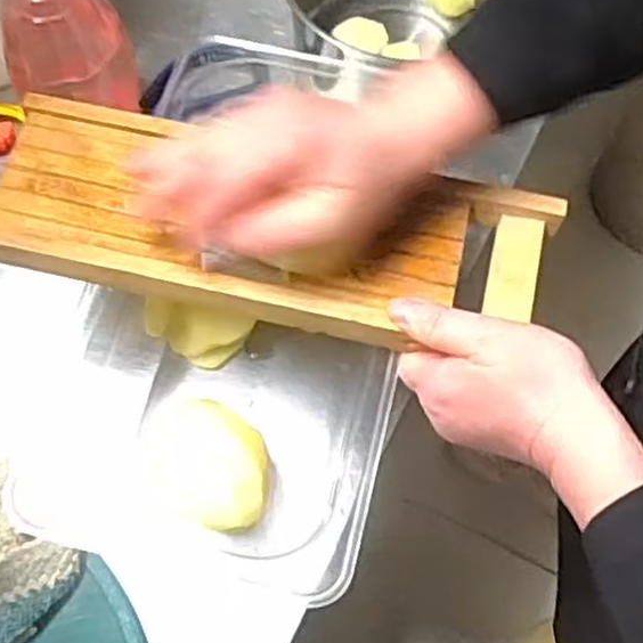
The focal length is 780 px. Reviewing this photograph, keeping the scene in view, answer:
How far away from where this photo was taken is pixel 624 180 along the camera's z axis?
55.89 inches

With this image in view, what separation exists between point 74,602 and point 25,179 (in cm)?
23.9

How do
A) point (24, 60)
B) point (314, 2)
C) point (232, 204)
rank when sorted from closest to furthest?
point (232, 204) < point (24, 60) < point (314, 2)

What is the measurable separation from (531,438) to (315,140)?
16.8 centimetres

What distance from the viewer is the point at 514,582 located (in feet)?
3.927

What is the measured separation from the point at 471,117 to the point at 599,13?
0.222 ft

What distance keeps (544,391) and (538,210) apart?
0.383ft

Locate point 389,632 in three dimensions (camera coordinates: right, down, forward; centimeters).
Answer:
(10.2, 47.3, 116.6)

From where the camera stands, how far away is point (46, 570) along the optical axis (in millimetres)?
427

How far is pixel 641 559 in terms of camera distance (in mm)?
320

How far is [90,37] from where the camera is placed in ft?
1.737

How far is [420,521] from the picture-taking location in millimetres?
1223

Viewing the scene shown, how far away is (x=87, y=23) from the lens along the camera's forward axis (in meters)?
0.525

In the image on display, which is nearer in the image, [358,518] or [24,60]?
[358,518]

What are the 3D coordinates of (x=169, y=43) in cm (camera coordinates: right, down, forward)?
(-12.0, -21.6, 62.7)

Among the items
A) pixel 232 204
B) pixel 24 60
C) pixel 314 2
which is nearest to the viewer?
pixel 232 204

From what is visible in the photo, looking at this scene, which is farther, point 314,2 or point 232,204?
point 314,2

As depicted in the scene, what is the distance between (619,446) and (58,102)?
0.344m

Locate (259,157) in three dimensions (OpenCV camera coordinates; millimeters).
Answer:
(-28, -73, 357)

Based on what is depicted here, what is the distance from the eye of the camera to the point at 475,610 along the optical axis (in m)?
1.182

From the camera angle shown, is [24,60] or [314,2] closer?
[24,60]

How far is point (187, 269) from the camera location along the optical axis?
40.4 cm

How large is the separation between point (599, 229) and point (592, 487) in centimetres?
118.5
